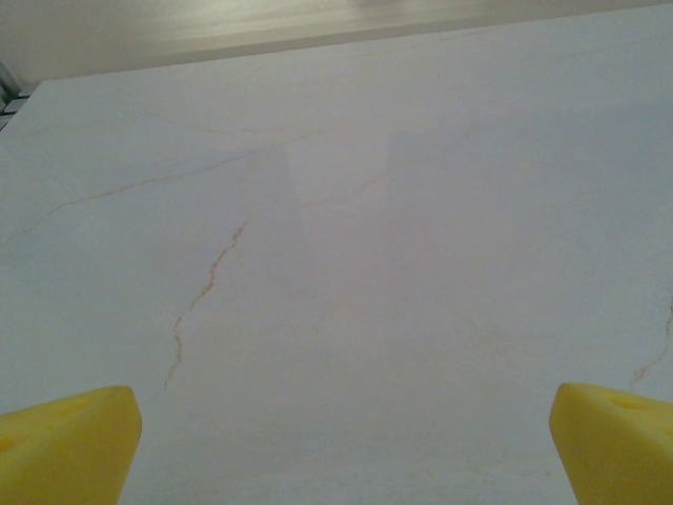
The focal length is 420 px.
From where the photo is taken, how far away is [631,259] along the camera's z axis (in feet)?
0.628

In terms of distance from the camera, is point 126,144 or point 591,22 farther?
point 591,22

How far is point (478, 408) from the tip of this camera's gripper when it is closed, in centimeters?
8.2

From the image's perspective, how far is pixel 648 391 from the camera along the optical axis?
0.152m

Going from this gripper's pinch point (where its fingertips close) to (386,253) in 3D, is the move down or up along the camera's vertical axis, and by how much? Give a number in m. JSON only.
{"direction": "up", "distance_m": 0.034}

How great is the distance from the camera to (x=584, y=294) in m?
0.182

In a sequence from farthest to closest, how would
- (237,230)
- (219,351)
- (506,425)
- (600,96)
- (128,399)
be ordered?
(600,96), (237,230), (219,351), (506,425), (128,399)

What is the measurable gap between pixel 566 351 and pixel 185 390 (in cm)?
15.5

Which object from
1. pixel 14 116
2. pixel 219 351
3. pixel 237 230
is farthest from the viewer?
pixel 14 116

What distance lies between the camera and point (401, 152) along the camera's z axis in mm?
260

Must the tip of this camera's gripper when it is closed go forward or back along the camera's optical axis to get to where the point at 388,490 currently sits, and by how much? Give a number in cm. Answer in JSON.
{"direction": "forward", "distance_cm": 4.5}

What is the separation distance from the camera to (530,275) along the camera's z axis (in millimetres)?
190

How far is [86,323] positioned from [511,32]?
38.7 centimetres

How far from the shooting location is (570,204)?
0.714 ft

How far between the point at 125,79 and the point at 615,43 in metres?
0.415

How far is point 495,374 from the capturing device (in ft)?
0.530

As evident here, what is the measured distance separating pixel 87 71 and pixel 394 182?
1.138 feet

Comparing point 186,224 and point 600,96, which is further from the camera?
point 600,96

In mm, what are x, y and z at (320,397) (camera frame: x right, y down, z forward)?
(-7, 57, 162)

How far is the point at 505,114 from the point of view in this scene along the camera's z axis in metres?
0.277

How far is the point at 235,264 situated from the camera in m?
0.211

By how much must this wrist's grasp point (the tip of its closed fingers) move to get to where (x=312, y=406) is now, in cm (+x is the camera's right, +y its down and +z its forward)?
(-1.1, 2.5, 6.6)

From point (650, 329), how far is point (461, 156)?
13.4cm

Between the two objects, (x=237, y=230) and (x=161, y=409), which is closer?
(x=161, y=409)

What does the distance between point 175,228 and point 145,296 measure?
0.046 m

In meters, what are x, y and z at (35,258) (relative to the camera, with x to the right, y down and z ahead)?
(-0.168, 0.004, 0.228)

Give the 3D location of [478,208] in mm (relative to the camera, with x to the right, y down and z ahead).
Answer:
(76, -23, 221)
